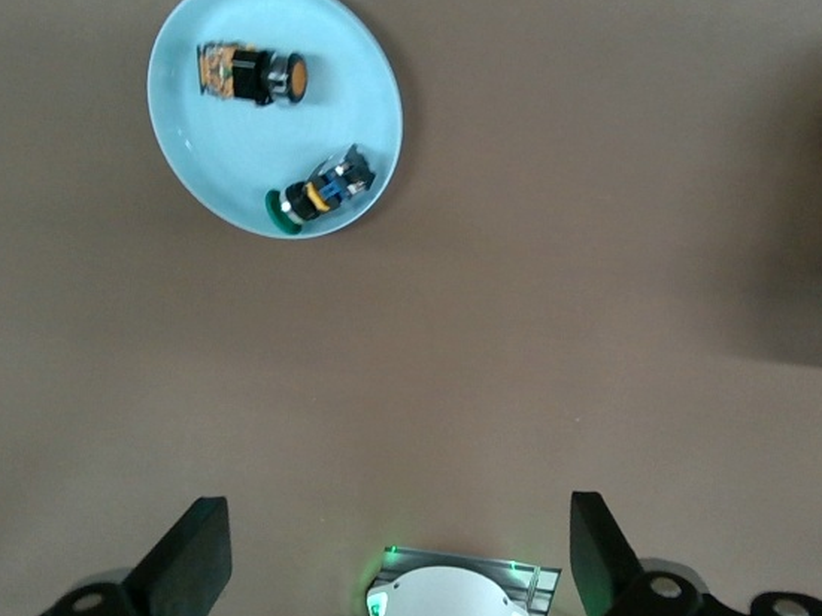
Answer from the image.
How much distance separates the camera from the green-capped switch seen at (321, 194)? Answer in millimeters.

415 millimeters

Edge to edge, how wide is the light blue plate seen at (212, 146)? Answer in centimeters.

18.4 centimeters

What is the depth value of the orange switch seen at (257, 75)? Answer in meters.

0.384 meters

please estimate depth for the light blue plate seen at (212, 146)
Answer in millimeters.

439 millimeters

